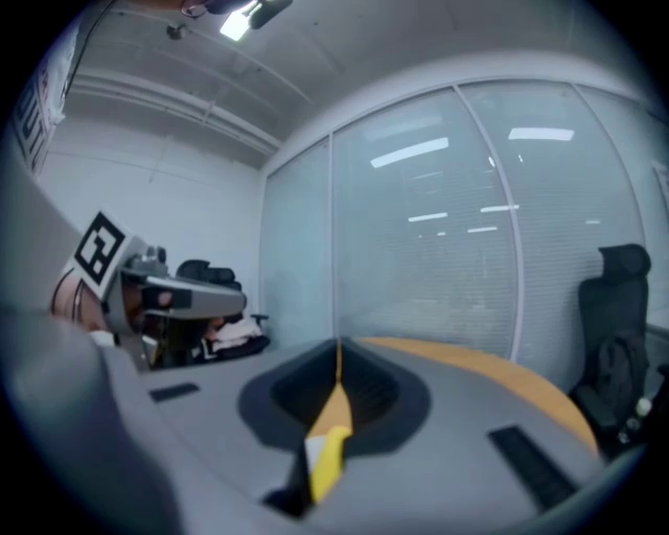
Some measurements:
### What's the depth to the surface at x=353, y=255 in centimetres?
I'd estimate 102 centimeters.

### What distance is the surface at x=305, y=319 from the camera at in centimetres?
That's 126 centimeters.

### Along the camera's optical axis, how much farther is the surface at x=210, y=144 than the surface at x=469, y=301 in centimetres?
Depth difference is 84 centimeters.

### What's the range from the camera to the surface at x=359, y=171 in centimetres?
Estimated at 102 centimeters.

### Can you tell me which is farther away, the surface at x=206, y=205 or the surface at x=467, y=252?
That would be the surface at x=206, y=205.

### Tell me how far it is between the surface at x=359, y=171 and the surface at x=467, y=252. Use centimetres.
Just about 86 centimeters.

